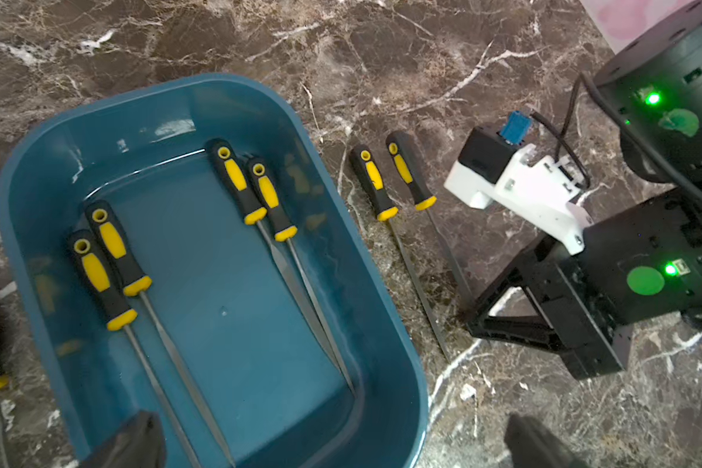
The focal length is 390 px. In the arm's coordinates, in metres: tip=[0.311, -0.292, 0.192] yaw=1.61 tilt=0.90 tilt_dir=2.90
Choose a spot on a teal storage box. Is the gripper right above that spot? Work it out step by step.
Teal storage box: at (38, 204)
Spot straight below the gripper: (240, 405)
Offset right in the image: about -0.122 m
Offset up in the image: about 0.098 m
Image right, in the arm's axes = (cos(yaw), sin(yaw)) = (cos(1.61), sin(1.61)) = (-0.039, 0.999)
Image up, in the arm's axes = (-sin(yaw), cos(yaw)) = (-0.999, -0.039)
Move = offset right * image right + offset up * image up = -0.122 * (-0.039, 0.999) + 0.098 * (-0.999, -0.039) = (-0.093, -0.126) m
Target = tip + move = (0.311, -0.292) + (-0.093, -0.126) = (0.218, -0.418) m
Length of the move = sqrt((-0.093)^2 + (-0.126)^2) = 0.157 m
Lined up (within 0.02 m)? 0.157 >= 0.02, so no
